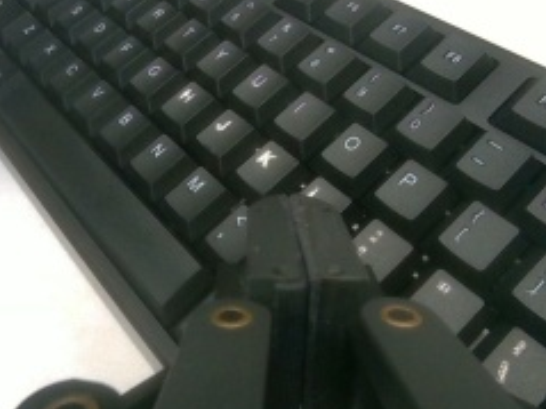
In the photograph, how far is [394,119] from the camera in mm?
141

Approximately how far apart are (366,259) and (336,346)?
44 millimetres

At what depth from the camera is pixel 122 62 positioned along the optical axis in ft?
0.560

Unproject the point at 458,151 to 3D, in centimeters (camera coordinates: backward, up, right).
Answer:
(-13.1, 1.4, 4.8)

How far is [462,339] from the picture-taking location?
10.7 cm

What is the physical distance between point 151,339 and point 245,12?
11.2cm

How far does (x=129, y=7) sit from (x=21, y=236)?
94 millimetres

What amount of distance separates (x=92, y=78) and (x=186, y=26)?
0.038 meters

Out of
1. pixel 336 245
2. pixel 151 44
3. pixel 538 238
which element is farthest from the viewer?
pixel 151 44

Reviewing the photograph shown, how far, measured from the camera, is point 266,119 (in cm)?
14.9

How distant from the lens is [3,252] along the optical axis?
165 mm

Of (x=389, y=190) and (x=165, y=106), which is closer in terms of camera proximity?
(x=389, y=190)

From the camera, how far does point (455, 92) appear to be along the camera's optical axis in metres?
0.139

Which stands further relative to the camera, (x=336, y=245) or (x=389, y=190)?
(x=389, y=190)

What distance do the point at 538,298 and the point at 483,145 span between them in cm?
4.0

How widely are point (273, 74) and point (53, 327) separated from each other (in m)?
0.103

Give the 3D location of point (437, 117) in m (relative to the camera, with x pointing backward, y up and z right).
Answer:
(-0.135, 0.023, 0.043)

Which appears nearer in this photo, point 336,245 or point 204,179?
point 336,245

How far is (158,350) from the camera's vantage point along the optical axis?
0.402 feet

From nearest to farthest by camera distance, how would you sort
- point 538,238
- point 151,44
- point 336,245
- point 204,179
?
point 336,245 < point 538,238 < point 204,179 < point 151,44

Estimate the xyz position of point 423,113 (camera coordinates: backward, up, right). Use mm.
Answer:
(-136, 25, 40)

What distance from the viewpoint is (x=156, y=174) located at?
0.144 meters

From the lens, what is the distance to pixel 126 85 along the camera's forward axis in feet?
0.558
